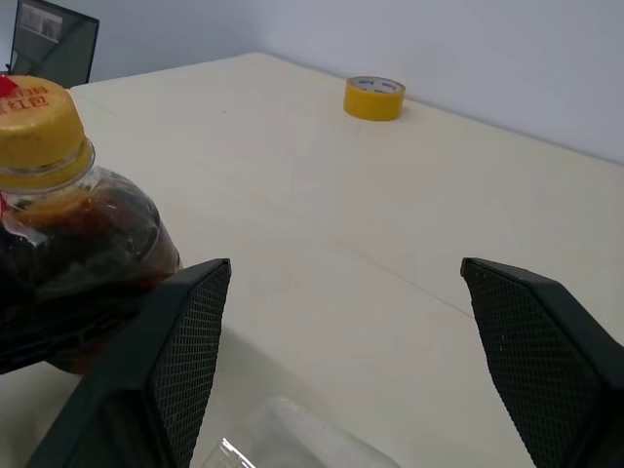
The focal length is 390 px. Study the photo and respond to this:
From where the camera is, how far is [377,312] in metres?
0.26

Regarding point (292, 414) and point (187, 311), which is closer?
point (187, 311)

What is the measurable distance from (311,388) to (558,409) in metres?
0.17

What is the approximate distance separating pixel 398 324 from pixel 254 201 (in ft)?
0.57

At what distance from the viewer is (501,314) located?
8.4 cm

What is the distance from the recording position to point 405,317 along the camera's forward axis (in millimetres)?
263

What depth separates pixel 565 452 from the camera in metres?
0.06

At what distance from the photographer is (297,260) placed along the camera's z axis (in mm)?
298

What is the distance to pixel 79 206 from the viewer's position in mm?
126

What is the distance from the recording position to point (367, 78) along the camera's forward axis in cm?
56.5

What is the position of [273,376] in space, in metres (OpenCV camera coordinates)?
(-0.020, 0.082, 0.221)

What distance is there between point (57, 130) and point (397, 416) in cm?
20.1

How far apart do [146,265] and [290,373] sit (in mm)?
116

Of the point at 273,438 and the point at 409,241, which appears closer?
the point at 273,438

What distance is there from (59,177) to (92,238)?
2.4cm

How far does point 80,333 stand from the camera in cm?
14.2

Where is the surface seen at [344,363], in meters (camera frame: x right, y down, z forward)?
(0.022, 0.078, 0.232)

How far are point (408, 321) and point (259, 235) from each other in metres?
0.14

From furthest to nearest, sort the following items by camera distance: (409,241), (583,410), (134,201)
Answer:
(409,241), (134,201), (583,410)

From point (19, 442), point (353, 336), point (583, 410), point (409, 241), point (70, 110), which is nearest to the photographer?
point (583, 410)

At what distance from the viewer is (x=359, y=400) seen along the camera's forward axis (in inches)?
8.40

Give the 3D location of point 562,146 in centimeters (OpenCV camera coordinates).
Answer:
(34.6, -12.0, 52.2)

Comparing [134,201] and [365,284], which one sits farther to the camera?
[365,284]
